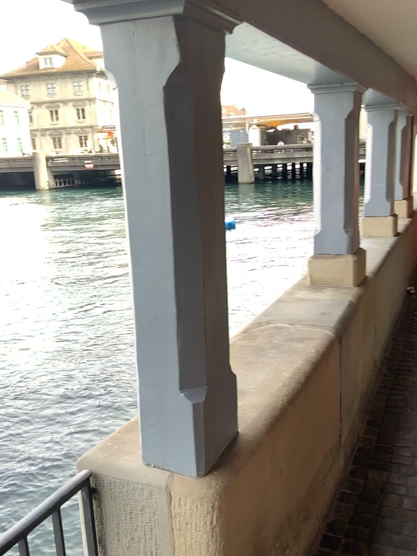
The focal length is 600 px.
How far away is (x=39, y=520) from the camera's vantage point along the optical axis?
1.50 m

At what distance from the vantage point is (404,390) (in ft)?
12.2

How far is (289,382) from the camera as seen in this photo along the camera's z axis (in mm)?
2129

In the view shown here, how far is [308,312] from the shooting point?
9.74 ft

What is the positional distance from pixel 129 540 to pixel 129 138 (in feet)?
3.52

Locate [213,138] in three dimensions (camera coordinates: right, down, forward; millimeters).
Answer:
(12, -340, 1452)

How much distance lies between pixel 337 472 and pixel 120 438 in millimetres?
1492

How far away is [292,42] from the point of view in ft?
6.69

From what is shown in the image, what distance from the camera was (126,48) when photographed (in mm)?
1379

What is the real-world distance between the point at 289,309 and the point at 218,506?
61.7 inches

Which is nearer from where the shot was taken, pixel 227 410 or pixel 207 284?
pixel 207 284

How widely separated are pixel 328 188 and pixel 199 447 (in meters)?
2.18

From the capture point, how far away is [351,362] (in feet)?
10.8

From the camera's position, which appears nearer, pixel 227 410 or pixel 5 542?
pixel 5 542

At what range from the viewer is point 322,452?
104 inches

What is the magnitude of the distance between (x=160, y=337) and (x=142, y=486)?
1.35 feet

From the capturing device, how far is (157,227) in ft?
4.68

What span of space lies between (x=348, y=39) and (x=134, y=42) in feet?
6.00

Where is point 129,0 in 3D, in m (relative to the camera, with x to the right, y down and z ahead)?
(-0.16, -0.57, 1.24)

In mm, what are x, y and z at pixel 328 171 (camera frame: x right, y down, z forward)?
(676, -597, 3361)
